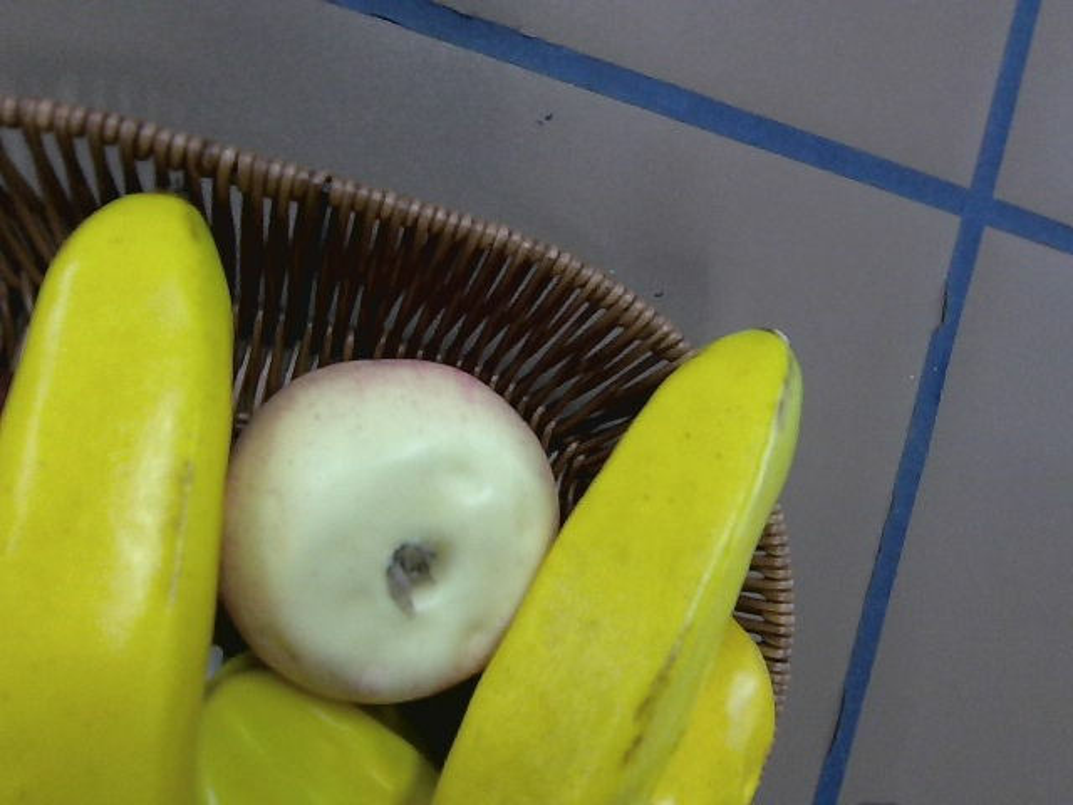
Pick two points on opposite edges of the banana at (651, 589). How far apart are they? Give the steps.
True span ≈ 3.8 cm
Opposite edges: (556, 543), (726, 626)
Apparent span = √((726 − 556)² + (626 − 543)²) = 189 px
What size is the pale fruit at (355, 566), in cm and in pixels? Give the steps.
True span ≈ 7.5 cm
Opposite edges: (297, 681), (457, 369)
Apparent span = √((457 − 297)² + (681 − 369)²) = 351 px
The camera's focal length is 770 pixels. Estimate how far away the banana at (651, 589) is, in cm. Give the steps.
Depth = focal length × true span / apparent span = 770 × 3.8 / 189 = 15.5 cm
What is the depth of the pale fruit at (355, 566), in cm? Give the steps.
Depth = focal length × true span / apparent span = 770 × 7.5 / 351 = 16.5 cm
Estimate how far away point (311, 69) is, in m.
0.219
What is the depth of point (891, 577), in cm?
28.2
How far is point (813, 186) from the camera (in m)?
0.259
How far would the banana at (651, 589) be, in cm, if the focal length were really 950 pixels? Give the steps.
Depth = focal length × true span / apparent span = 950 × 3.8 / 189 = 19.1 cm
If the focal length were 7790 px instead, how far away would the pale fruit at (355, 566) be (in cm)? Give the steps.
Depth = focal length × true span / apparent span = 7790 × 7.5 / 351 = 166.5 cm
